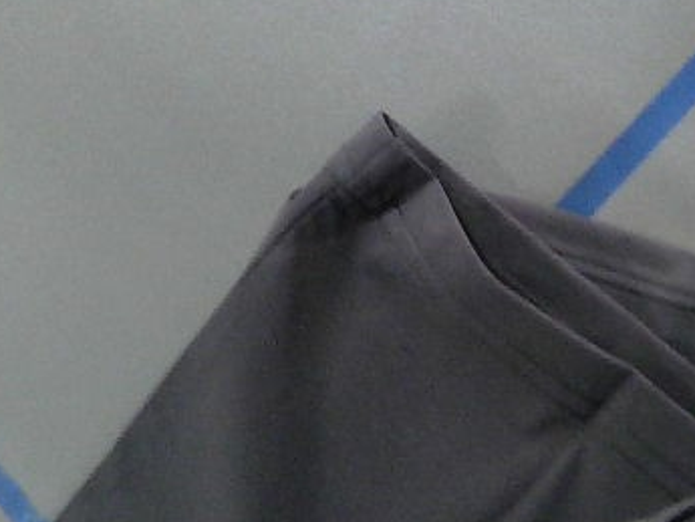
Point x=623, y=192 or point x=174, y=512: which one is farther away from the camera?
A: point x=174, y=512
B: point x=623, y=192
A
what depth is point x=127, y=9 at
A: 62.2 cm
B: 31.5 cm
B
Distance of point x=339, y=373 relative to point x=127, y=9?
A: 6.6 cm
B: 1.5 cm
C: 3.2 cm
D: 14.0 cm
D
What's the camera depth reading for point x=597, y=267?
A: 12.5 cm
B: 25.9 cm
B
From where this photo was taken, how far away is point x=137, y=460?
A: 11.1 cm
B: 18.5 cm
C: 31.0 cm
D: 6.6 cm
C
